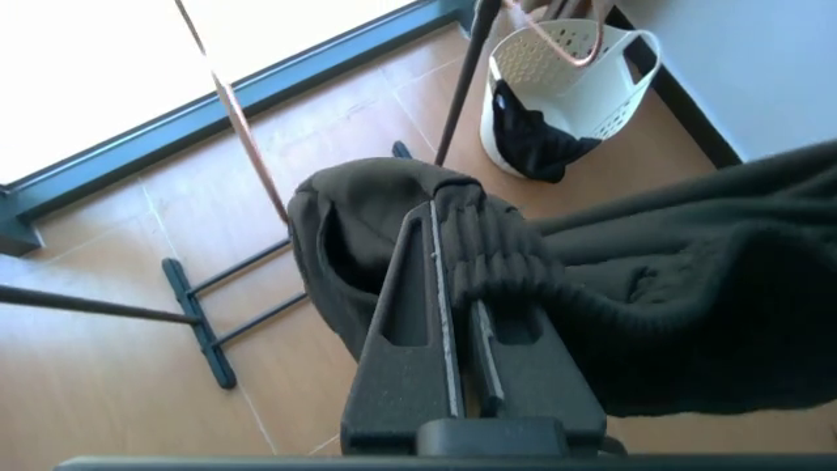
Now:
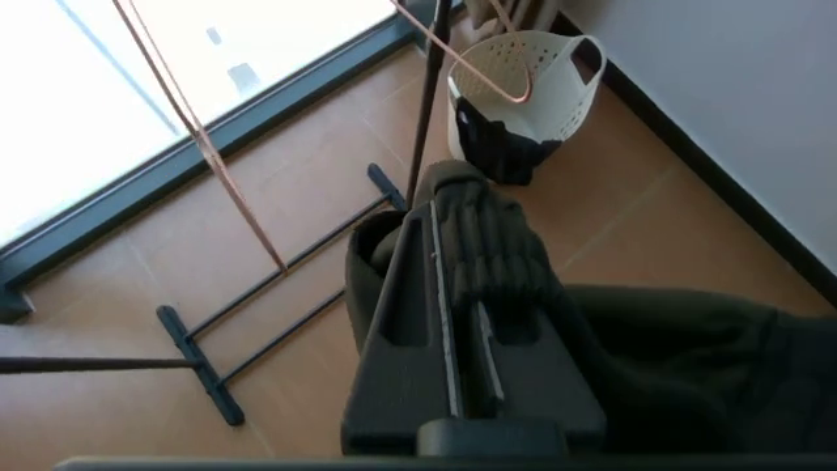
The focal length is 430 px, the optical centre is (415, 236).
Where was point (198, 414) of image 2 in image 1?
[191, 372]
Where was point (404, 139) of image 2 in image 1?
[435, 120]
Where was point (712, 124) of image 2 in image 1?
[764, 143]
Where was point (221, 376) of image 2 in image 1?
[218, 336]
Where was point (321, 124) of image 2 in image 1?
[350, 95]
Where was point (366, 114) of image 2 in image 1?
[399, 89]
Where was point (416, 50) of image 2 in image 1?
[459, 29]
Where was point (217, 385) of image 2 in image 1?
[213, 345]
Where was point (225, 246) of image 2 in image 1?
[239, 207]
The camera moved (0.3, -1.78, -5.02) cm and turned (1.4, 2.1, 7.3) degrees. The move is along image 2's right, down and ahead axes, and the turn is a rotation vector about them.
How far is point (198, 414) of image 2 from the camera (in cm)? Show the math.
Same point in image 1: (191, 372)
Lens distortion: small
Without the rotation = (191, 372) rotated by (-1.4, -2.1, -7.3) degrees = (189, 416)
Disparity in x = 189 - 198 = -9 px, too small to triangulate
Estimated depth ≈ 116.9 cm
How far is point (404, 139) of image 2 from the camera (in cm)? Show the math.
Same point in image 1: (435, 120)
Lens distortion: small
Without the rotation = (435, 120) rotated by (-1.4, -2.1, -7.3) degrees = (405, 131)
Disparity in y = 131 - 139 = -8 px, too small to triangulate
Estimated depth ≈ 150.7 cm
